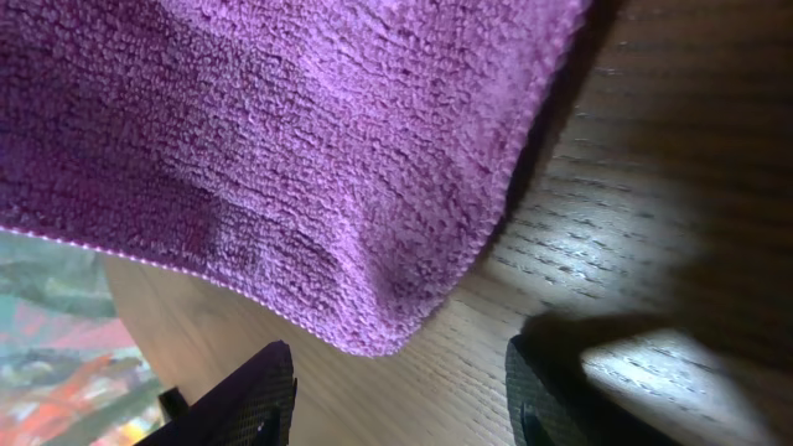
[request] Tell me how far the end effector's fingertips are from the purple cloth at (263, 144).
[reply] 7.6 cm.
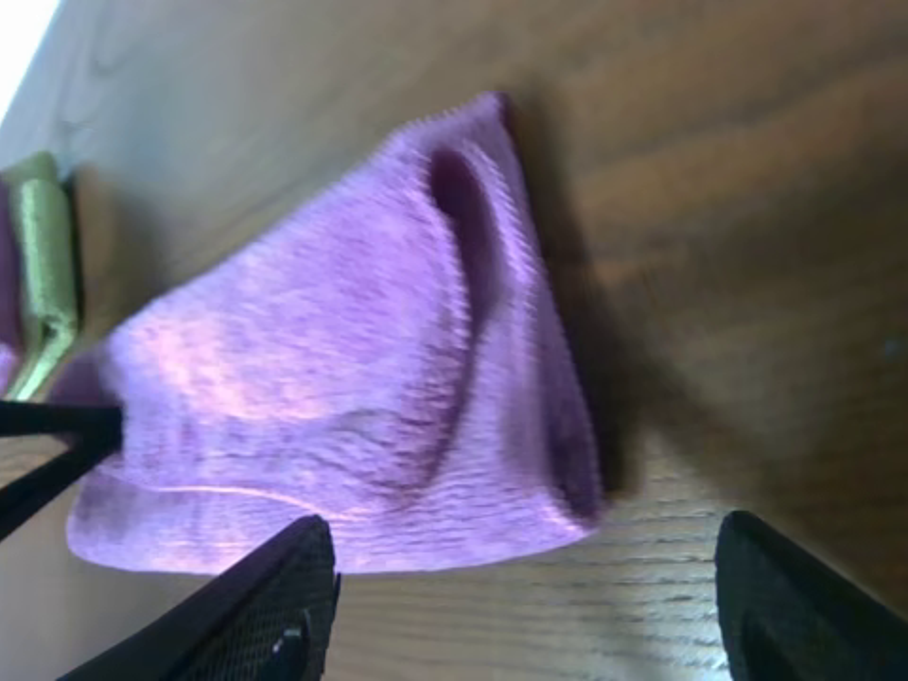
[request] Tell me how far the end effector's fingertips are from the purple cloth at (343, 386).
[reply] 8.1 cm.
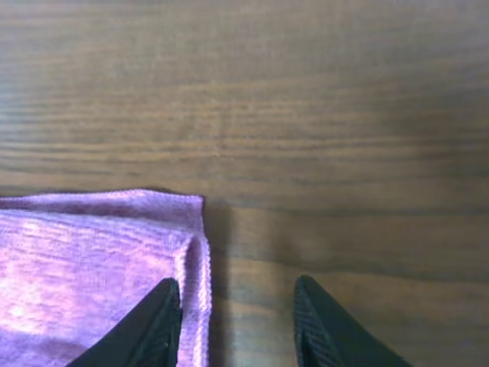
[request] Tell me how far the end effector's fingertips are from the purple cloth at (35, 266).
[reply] 10.2 cm.
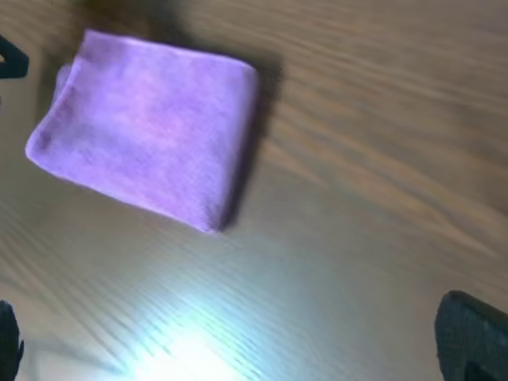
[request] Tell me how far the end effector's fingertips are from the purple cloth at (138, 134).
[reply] 22.2 cm.
